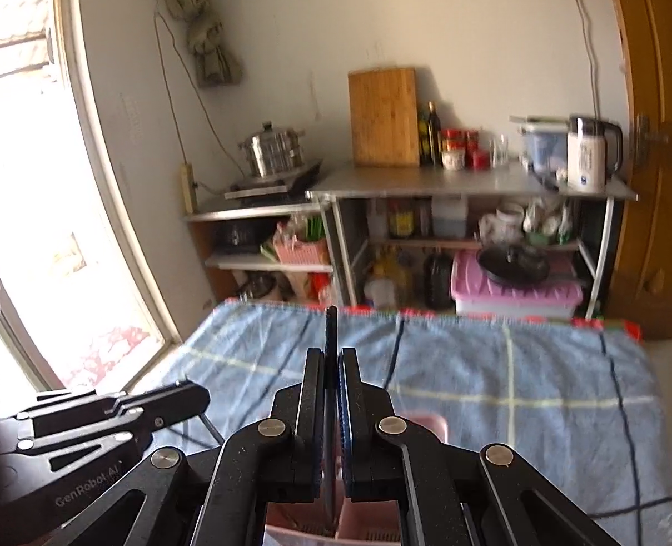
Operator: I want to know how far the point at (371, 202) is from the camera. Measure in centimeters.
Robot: 150.1 cm
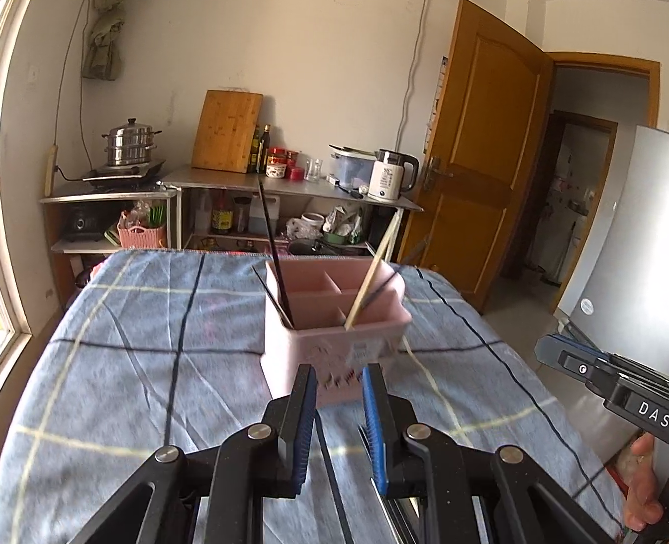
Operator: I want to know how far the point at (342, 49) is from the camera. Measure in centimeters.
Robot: 137.5 cm
